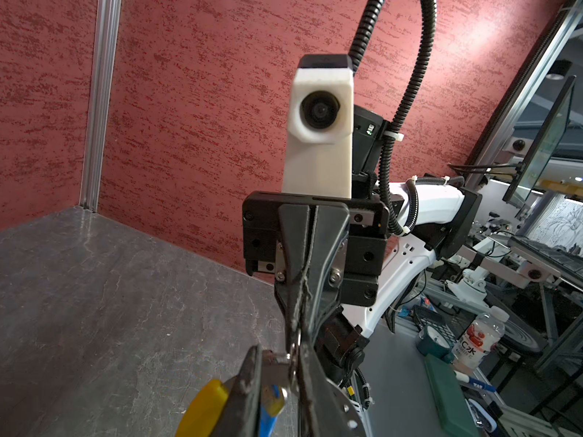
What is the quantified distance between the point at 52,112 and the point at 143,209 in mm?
313

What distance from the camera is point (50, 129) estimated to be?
0.564 metres

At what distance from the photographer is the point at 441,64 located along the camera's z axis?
62.3 centimetres

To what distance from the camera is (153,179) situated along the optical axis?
73.7 centimetres

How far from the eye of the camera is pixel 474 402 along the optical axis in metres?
0.615

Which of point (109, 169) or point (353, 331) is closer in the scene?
point (353, 331)

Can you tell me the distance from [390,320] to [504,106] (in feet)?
2.044

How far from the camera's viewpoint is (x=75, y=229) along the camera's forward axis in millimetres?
610

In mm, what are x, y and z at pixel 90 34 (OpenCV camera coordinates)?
(-499, -426, 582)

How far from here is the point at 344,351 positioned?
0.435 m

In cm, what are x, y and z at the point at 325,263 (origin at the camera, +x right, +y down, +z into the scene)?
(1.7, 2.1, 12.7)

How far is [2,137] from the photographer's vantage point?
0.471m

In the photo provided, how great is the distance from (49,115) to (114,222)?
284 millimetres

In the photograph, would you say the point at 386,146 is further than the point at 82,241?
No

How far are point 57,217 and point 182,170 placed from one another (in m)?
0.334

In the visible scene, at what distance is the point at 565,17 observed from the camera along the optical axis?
22.17 inches

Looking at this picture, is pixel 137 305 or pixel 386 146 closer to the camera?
pixel 386 146

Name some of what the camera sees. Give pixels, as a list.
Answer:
- silvery key (274, 365)
